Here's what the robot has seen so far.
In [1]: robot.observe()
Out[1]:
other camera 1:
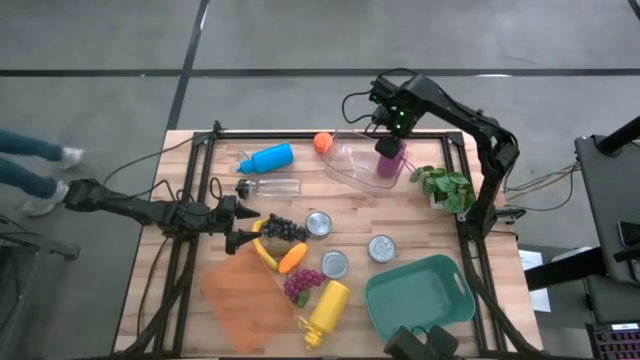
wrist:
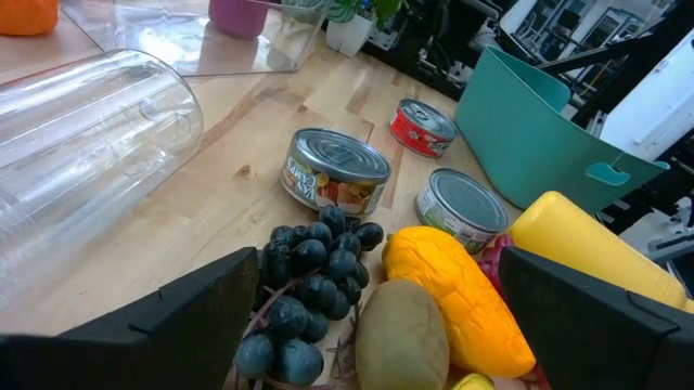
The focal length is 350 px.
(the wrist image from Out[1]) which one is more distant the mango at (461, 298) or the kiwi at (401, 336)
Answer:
The mango.
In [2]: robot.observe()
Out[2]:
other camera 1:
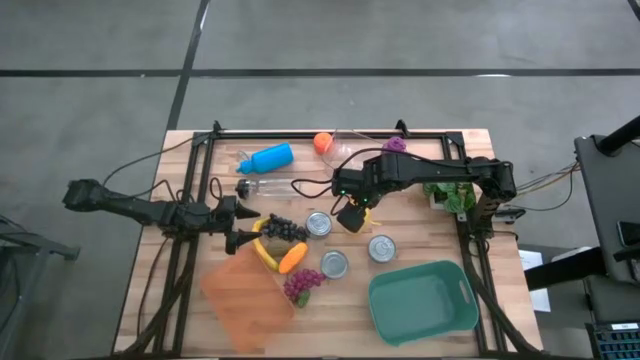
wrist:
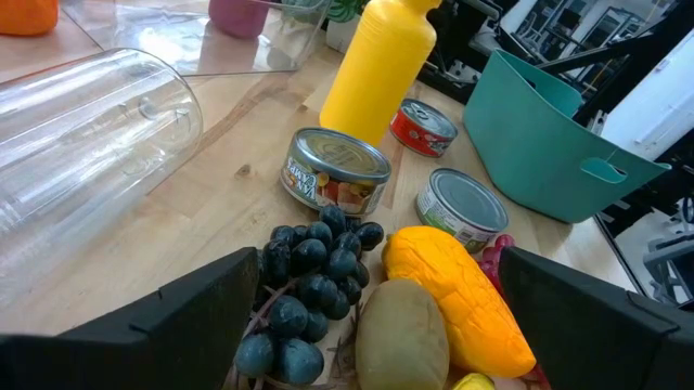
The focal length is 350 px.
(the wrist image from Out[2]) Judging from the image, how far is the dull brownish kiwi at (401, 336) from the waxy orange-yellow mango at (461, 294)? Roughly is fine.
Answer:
Approx. 0.06 meters.
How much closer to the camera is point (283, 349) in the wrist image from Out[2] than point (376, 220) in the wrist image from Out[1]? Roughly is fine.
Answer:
0.15 meters.
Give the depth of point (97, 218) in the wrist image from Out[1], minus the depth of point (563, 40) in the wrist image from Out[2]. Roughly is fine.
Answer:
-3.60 meters.
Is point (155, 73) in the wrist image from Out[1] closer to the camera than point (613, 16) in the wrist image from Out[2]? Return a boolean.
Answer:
True
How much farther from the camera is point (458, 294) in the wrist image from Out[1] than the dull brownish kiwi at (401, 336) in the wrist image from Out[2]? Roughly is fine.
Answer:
0.04 meters.
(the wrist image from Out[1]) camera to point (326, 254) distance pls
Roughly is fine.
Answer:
Approx. 0.20 meters.
